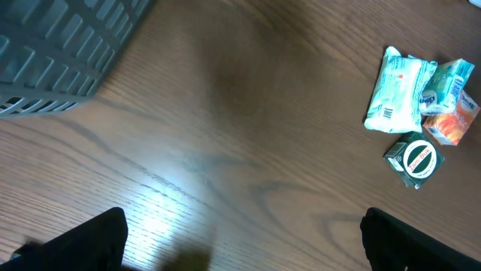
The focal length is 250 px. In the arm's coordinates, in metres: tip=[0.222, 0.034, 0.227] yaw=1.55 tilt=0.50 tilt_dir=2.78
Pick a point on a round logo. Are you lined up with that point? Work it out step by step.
Round logo: at (419, 153)
Where the gripper would land: (210, 162)
Gap right in the image ≈ 0.302 m
Gap up in the image ≈ 0.012 m
Image right, in the arm's axes = (cos(yaw), sin(yaw)) = (cos(1.55), sin(1.55)) = (0.021, 1.000)
Image up, in the arm's axes = (-sin(yaw), cos(yaw)) = (-1.000, 0.021)
Move = gap right · image right + gap up · image up = 0.302 · (0.021, 1.000) + 0.012 · (-1.000, 0.021) = (-0.006, 0.302) m
Goal = tip + move = (0.222, 0.034) + (-0.006, 0.302) = (0.216, 0.336) m
Distance to move = √((-0.006)² + 0.302²) = 0.302 m
Lined up (within 0.02 m)? 0.302 ≥ 0.02, so no
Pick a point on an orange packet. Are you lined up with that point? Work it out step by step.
Orange packet: at (446, 125)
Where the gripper would land: (210, 162)
Gap right in the image ≈ 0.341 m
Gap up in the image ≈ 0.054 m
Image right, in the arm's axes = (cos(yaw), sin(yaw)) = (cos(1.55), sin(1.55)) = (0.021, 1.000)
Image up, in the arm's axes = (-sin(yaw), cos(yaw)) = (-1.000, 0.021)
Move = gap right · image right + gap up · image up = 0.341 · (0.021, 1.000) + 0.054 · (-1.000, 0.021) = (-0.047, 0.342) m
Goal = tip + move = (0.222, 0.034) + (-0.047, 0.342) = (0.175, 0.376) m
Distance to move = √((-0.047)² + 0.342²) = 0.345 m
Lined up (within 0.02 m)? 0.345 ≥ 0.02, so no
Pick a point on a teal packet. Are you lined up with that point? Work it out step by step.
Teal packet: at (440, 97)
Where the gripper would land: (210, 162)
Gap right in the image ≈ 0.308 m
Gap up in the image ≈ 0.091 m
Image right, in the arm's axes = (cos(yaw), sin(yaw)) = (cos(1.55), sin(1.55)) = (0.021, 1.000)
Image up, in the arm's axes = (-sin(yaw), cos(yaw)) = (-1.000, 0.021)
Move = gap right · image right + gap up · image up = 0.308 · (0.021, 1.000) + 0.091 · (-1.000, 0.021) = (-0.085, 0.310) m
Goal = tip + move = (0.222, 0.034) + (-0.085, 0.310) = (0.137, 0.344) m
Distance to move = √((-0.085)² + 0.310²) = 0.321 m
Lined up (within 0.02 m)? 0.321 ≥ 0.02, so no
